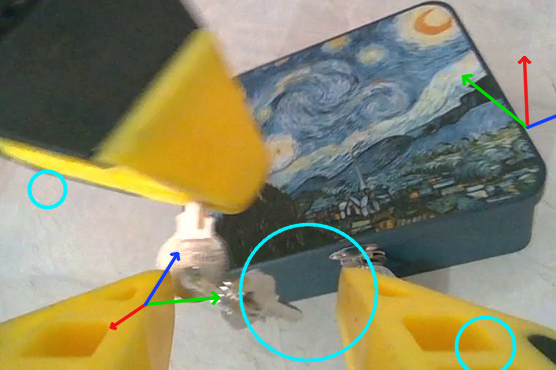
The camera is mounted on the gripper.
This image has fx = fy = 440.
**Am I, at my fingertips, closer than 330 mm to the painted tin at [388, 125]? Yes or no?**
Yes.

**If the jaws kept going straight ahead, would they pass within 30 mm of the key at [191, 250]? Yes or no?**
Yes.

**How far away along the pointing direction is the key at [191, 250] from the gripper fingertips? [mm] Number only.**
10

